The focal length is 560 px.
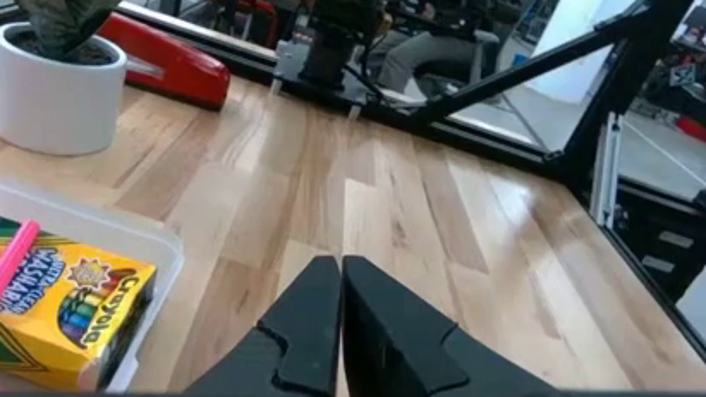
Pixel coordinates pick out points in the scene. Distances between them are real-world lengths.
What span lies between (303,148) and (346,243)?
0.566 ft

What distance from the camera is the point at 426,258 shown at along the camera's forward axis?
48.5 cm

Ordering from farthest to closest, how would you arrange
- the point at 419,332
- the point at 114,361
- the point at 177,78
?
the point at 177,78, the point at 114,361, the point at 419,332

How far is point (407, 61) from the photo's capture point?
2.409 feet

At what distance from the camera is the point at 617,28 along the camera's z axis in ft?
2.307

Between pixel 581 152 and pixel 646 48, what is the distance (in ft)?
0.482

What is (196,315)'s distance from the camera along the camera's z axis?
1.073 ft

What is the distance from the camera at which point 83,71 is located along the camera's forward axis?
39.0cm

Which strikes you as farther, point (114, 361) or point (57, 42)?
point (57, 42)

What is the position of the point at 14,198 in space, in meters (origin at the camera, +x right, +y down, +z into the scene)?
(-0.210, 0.000, 0.325)

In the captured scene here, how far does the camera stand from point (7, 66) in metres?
0.379

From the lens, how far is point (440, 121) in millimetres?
777

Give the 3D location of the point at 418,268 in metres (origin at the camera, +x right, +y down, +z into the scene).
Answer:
(0.052, 0.057, 0.464)

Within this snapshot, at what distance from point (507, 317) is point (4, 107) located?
0.421m

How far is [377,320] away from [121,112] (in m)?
0.507

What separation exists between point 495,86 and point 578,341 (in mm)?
377

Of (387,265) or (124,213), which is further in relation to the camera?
(387,265)

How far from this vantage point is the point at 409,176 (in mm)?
632

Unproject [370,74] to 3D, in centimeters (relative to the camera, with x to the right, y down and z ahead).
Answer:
(2.2, -16.9, 76.3)

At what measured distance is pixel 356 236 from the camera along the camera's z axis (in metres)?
0.476

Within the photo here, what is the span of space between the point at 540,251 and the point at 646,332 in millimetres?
115

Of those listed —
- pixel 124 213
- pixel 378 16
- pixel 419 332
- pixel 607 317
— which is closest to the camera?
pixel 419 332

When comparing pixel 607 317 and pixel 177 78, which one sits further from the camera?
pixel 177 78
